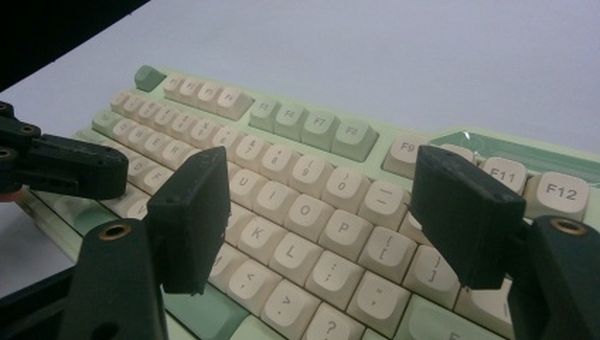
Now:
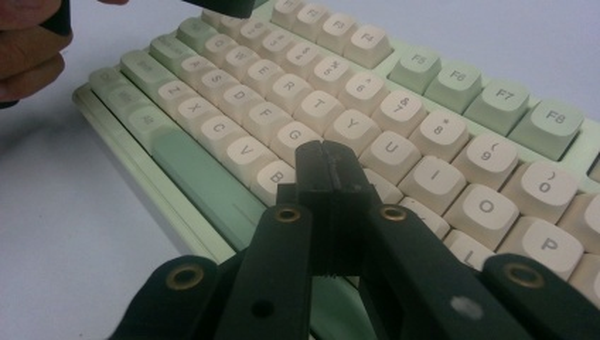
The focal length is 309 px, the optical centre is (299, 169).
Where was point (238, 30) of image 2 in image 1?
[137, 112]
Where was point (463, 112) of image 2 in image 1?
[301, 140]
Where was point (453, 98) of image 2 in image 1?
[290, 131]
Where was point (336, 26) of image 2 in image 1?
[207, 93]
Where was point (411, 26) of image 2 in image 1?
[290, 67]
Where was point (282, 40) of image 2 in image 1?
[169, 113]
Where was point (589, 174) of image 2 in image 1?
[382, 167]
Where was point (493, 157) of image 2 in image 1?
[309, 172]
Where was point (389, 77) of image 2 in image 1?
[250, 124]
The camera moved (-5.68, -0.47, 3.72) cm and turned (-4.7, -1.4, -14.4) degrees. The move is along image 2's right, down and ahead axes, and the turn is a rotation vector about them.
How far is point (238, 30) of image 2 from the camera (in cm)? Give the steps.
Match in image 1: (137, 112)
Lens distortion: small
Without the rotation = (137, 112) rotated by (4.7, 1.4, 14.4) degrees = (165, 48)
Shift in x = 165 − 238 = -73 px
Pixels from centre = 165 − 299 = -134 px
Depth = (focal length × move right − pixels from centre × move ahead) / shift = (309 × (-5.68) − (-134) × 3.72) / (-73) = (-1755.12 − (-498.48)) / (-73) = -1256.64 / (-73) = 17.2 cm
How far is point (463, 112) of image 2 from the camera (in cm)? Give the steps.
Match in image 1: (301, 140)
Lens distortion: small
Without the rotation = (301, 140) rotated by (4.7, 1.4, 14.4) degrees = (319, 117)
Shift in x = 319 − 463 = -144 px
Pixels from centre = 319 − 299 = 20 px
Depth = (focal length × move right − pixels from centre × move ahead) / shift = (309 × (-5.68) − 20 × 3.72) / (-144) = (-1755.12 − 74.4) / (-144) = -1829.52 / (-144) = 12.7 cm
